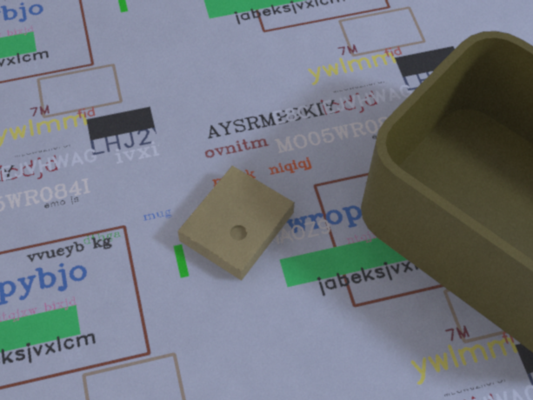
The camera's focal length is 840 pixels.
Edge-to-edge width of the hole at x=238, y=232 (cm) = 1.2
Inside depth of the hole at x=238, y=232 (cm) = 0.3
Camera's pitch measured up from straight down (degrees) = 30
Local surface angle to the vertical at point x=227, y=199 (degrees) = 90
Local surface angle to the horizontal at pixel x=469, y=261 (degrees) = 90
